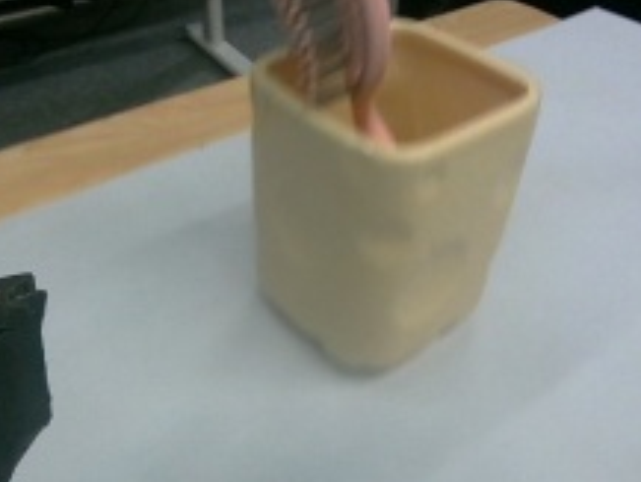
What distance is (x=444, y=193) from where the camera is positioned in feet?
0.686

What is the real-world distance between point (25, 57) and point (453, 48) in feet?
6.068

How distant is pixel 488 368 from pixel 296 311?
0.281 ft

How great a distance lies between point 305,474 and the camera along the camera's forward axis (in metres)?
0.232

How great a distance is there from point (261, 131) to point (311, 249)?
1.83 inches

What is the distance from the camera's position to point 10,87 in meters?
1.693

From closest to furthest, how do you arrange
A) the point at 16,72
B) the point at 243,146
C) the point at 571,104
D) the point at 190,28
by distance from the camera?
the point at 243,146
the point at 571,104
the point at 16,72
the point at 190,28

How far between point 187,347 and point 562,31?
0.429 meters

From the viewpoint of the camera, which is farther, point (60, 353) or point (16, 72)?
point (16, 72)

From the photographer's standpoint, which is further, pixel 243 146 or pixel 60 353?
pixel 243 146

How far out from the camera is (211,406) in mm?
252

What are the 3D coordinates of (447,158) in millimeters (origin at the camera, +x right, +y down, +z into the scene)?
(39, -25, 200)

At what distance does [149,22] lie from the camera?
6.612 feet

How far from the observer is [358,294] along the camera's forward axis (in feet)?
0.761

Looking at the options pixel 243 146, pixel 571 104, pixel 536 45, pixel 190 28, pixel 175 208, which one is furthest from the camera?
pixel 190 28

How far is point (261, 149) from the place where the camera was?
0.237 metres

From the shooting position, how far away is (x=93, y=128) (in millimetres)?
438

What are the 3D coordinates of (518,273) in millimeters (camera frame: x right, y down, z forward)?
(97, 16, 320)

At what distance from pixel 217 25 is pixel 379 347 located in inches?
67.59

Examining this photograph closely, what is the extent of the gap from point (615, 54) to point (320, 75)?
39.5 cm

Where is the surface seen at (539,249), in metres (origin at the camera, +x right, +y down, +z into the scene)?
(0.112, 0.005, 0.333)

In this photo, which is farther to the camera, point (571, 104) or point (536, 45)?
point (536, 45)

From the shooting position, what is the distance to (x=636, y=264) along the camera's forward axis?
0.329m
